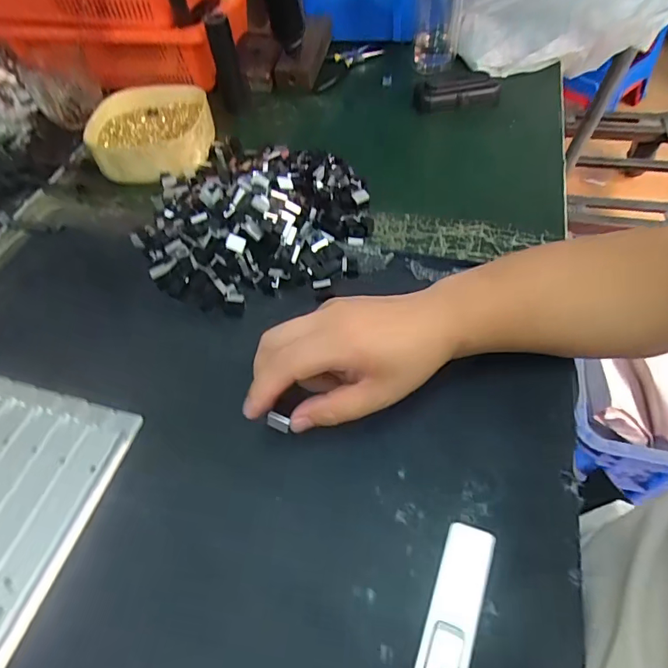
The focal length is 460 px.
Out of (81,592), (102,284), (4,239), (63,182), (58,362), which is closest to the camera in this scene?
(81,592)

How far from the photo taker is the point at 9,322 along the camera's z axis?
0.433 m

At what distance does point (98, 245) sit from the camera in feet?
1.617

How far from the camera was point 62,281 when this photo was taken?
1.498ft

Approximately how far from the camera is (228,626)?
0.907ft

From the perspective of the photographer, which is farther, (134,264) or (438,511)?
(134,264)

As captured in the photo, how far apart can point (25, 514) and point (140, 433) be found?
3.35 inches

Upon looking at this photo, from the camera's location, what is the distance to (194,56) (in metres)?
0.618

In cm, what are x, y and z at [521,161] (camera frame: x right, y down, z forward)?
(38.2, -35.2, 93.7)

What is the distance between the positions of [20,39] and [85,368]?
1.852 feet

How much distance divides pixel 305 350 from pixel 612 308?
0.225 metres

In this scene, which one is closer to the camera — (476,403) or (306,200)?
(476,403)

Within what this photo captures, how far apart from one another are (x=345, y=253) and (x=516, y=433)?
0.226 metres

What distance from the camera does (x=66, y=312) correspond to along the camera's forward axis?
432 millimetres

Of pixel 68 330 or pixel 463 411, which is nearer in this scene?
pixel 463 411

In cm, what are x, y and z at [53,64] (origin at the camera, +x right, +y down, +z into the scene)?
(-37.1, -35.7, 60.9)

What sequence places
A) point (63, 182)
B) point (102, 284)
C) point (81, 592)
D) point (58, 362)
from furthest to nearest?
point (63, 182) → point (102, 284) → point (58, 362) → point (81, 592)

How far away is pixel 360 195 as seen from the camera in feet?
1.617

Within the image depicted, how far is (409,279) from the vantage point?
432 mm

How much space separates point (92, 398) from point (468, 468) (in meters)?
0.302

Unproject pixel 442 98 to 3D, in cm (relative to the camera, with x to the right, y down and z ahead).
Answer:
(14.1, -30.7, 60.1)

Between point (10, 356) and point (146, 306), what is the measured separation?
0.411 feet

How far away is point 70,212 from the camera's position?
0.534 metres
